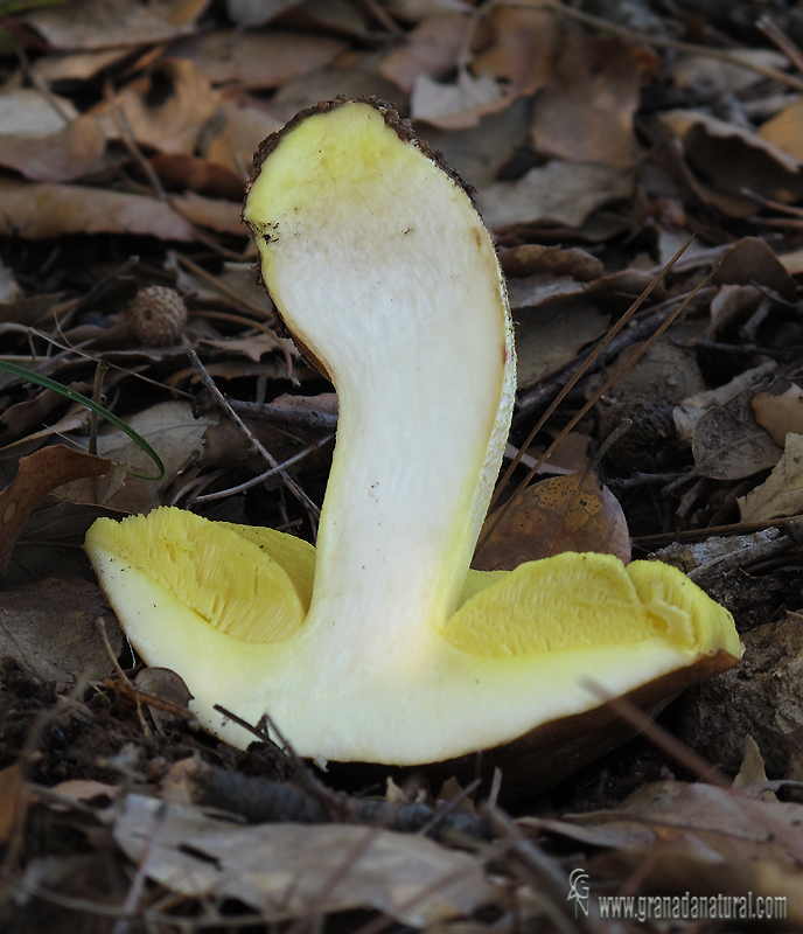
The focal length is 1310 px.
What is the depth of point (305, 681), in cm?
19.2
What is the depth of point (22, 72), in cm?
34.4
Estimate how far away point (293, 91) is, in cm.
35.3
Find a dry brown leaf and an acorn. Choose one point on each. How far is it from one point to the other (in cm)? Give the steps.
Dry brown leaf: pixel (300, 864), depth ≈ 15.6 cm
Acorn: pixel (156, 315), depth ≈ 26.9 cm
Offset across the image ≈ 8.8 cm
Depth offset = 26.9 - 15.6 = 11.3 cm
Total distance = √(offset across the image² + depth offset²) = √(8.8² + 11.3²) = 14.3 cm
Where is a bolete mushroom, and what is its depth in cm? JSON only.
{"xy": [399, 502], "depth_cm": 20.0}
